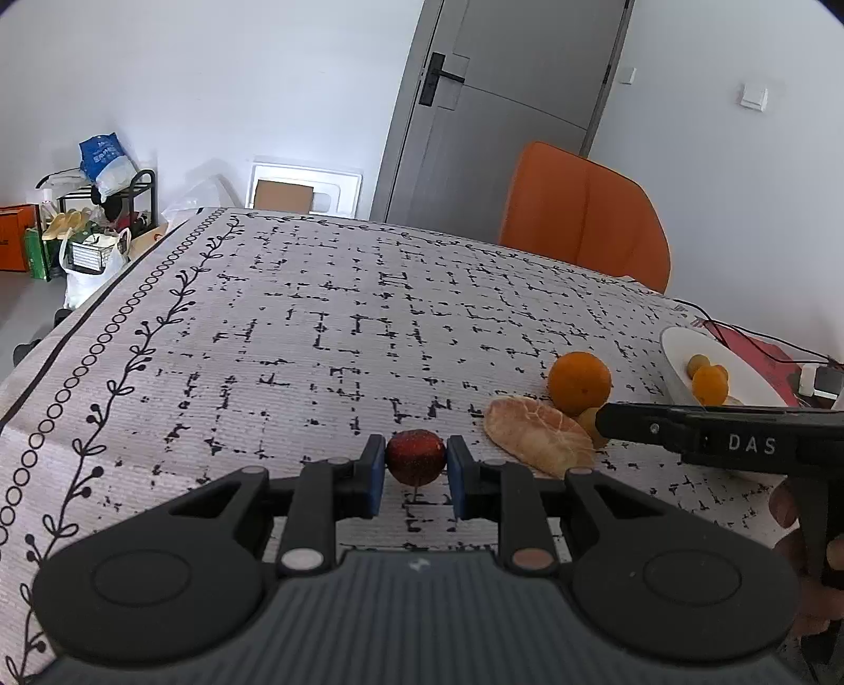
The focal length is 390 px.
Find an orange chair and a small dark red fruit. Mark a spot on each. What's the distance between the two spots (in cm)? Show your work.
Orange chair: at (586, 216), depth ≈ 77.2 cm
Small dark red fruit: at (414, 456), depth ≈ 14.0 cm
Gap across the image ≈ 50.1 cm
Depth gap = 77.2 - 14.0 = 63.2 cm
Distance = √(gap across the image² + depth gap²) = √(50.1² + 63.2²) = 80.6 cm
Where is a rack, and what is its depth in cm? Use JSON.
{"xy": [100, 210], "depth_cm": 120.4}
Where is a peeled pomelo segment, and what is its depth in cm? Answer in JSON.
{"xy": [536, 434], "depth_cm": 20.3}
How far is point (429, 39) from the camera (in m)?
1.186
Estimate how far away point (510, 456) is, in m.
0.204
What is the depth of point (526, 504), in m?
0.079
